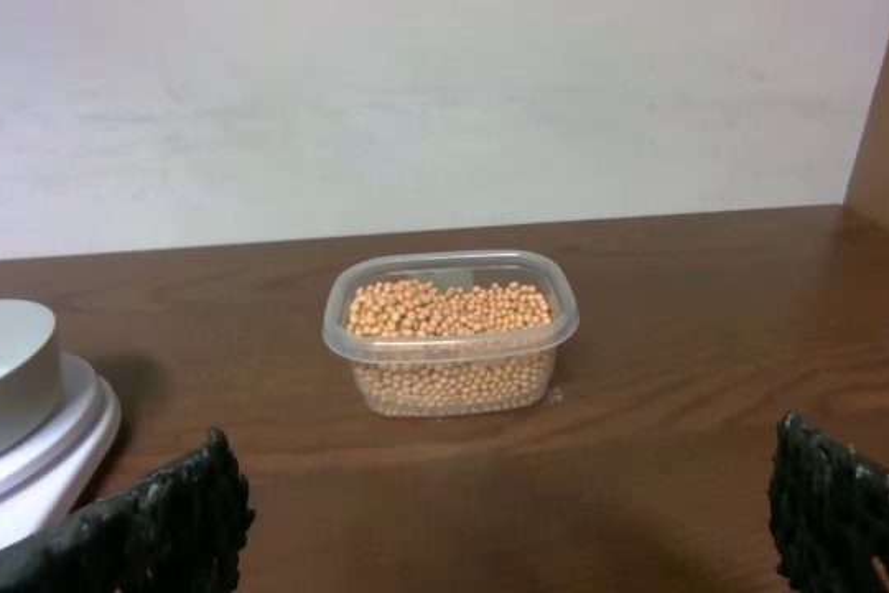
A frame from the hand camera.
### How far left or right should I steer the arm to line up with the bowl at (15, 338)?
My estimate is 27.5 cm left.

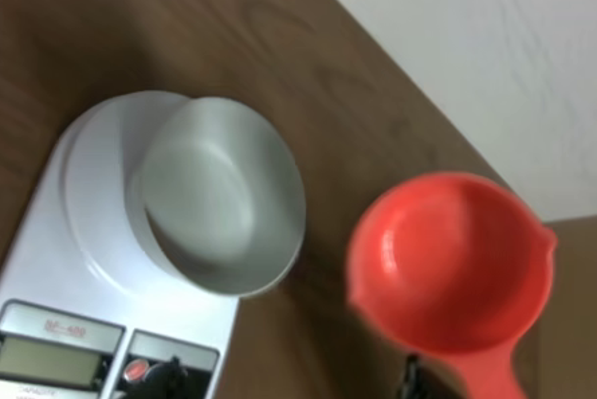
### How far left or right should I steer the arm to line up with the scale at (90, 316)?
My estimate is 12.3 cm left.

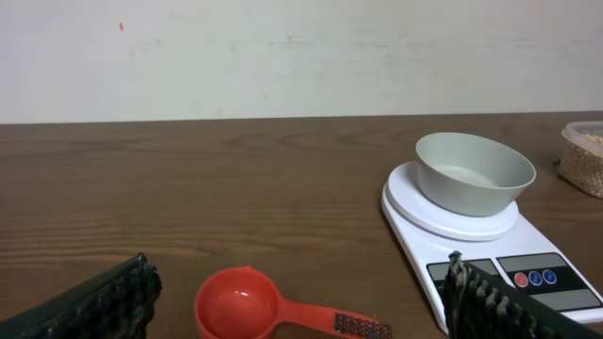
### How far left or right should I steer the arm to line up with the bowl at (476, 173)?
My estimate is 21.4 cm right.

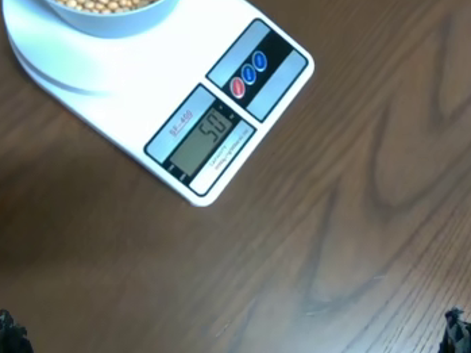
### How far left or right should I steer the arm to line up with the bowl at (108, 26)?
My estimate is 8.2 cm left.

